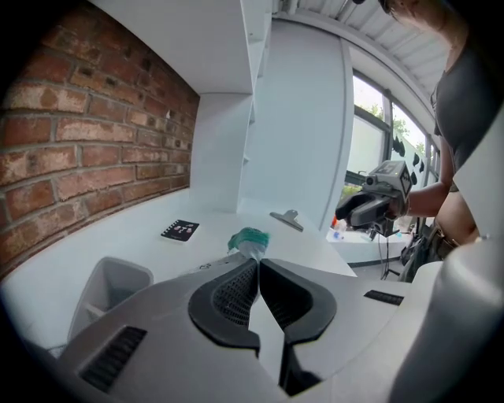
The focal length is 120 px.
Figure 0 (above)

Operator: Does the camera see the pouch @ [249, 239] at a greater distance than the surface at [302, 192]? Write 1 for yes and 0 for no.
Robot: 0
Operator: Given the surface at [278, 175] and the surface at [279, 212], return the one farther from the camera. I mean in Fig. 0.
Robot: The surface at [278, 175]
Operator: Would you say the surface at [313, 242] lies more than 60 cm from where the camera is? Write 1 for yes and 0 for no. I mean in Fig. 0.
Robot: 0
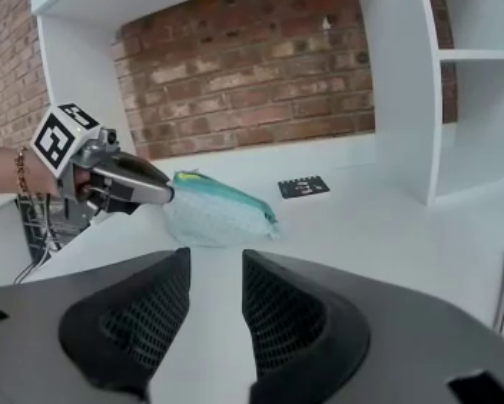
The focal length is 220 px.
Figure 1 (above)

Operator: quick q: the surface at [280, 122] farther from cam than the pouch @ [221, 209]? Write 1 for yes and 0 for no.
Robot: 1
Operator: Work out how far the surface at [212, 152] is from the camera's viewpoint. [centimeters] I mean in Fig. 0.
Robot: 45.1 cm
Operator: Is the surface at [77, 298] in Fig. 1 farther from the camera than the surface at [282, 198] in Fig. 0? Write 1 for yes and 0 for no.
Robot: 0
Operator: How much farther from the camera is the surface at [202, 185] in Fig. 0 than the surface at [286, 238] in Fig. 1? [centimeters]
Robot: 13.4 cm
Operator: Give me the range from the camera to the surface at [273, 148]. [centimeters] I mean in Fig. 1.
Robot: 54.8 cm
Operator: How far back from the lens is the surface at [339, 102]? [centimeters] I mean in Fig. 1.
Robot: 56.2 cm
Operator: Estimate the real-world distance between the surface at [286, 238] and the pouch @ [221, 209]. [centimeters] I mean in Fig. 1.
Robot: 13.0 cm
